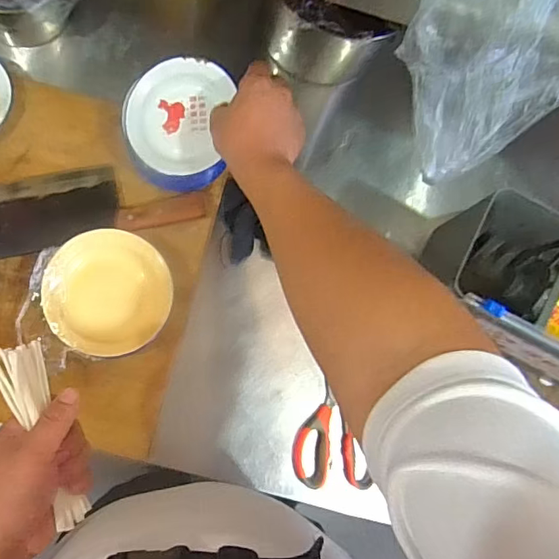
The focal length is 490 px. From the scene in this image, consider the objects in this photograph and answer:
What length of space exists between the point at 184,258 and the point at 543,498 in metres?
0.490

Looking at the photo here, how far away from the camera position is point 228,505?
39.1cm

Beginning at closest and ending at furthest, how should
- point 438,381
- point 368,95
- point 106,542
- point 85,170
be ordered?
1. point 438,381
2. point 106,542
3. point 85,170
4. point 368,95

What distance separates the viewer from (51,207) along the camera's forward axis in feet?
2.009

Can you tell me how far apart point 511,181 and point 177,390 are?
0.565 metres

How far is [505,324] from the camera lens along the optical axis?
516 millimetres

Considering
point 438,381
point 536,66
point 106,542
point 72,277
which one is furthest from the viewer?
point 72,277

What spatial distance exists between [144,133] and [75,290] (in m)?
0.204

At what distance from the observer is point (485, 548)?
23.6 cm

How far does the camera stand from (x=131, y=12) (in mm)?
725

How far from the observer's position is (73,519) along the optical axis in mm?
382

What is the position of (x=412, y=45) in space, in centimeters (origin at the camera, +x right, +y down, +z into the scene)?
(10.4, -19.5, 45.1)

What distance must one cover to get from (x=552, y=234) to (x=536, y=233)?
0.017 m

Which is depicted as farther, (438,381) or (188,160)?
(188,160)

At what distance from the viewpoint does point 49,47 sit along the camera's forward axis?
686 mm

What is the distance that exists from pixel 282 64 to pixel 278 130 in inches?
11.33

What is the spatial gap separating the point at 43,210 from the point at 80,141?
108 millimetres

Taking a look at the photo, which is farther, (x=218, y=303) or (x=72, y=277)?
(x=218, y=303)

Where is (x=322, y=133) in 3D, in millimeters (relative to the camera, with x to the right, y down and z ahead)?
(58, -237, 850)

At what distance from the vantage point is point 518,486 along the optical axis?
9.44 inches

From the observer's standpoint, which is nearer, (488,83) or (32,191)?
(488,83)

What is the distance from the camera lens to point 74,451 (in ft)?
1.288

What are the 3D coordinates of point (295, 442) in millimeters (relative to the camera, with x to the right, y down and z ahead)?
(13, 216, 654)
